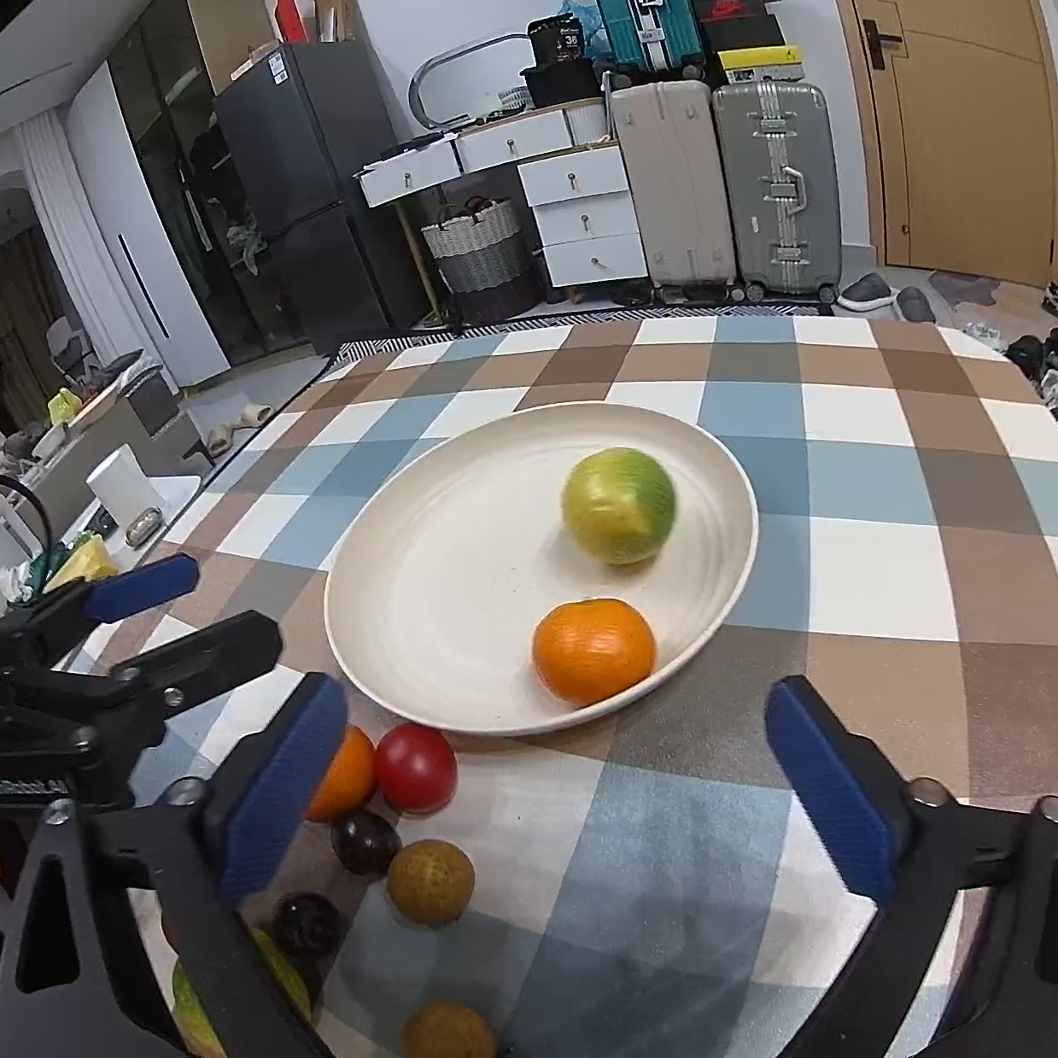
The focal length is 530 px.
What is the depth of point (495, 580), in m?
0.241
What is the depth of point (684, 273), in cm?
164.4
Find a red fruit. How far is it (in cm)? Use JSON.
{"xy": [414, 766], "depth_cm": 15.6}
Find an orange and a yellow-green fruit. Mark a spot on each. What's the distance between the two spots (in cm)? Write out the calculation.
Orange: at (594, 651), depth ≈ 16.0 cm
Yellow-green fruit: at (620, 505), depth ≈ 20.1 cm
Offset in the image plane ≈ 4.9 cm
Depth offset = 20.1 - 16.0 = 4.1 cm
Total distance = sqrt(offset in the image plane^2 + depth offset^2) = sqrt(4.9^2 + 4.1^2) = 6.4 cm
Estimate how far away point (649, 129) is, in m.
1.284
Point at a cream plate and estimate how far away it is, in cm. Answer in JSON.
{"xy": [414, 622], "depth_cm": 23.4}
